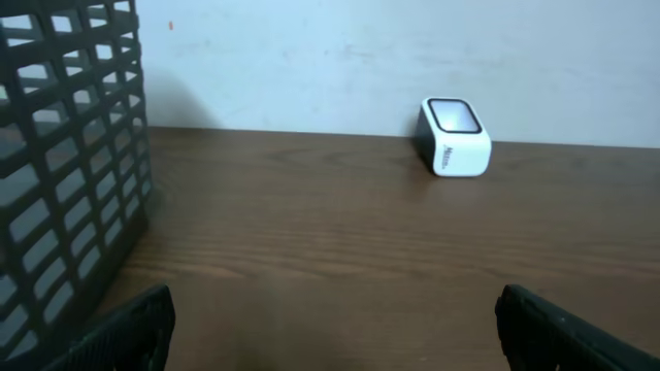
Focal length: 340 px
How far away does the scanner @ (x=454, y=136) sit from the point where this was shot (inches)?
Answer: Roughly 19.4 inches from the viewpoint.
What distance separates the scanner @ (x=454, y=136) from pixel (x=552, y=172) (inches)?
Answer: My estimate is 8.1 inches.
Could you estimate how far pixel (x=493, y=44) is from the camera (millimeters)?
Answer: Approximately 563 millimeters.
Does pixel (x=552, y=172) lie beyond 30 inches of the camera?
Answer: no
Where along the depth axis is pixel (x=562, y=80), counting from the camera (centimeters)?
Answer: It's 60.3 centimeters away.
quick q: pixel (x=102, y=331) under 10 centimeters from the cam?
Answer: yes
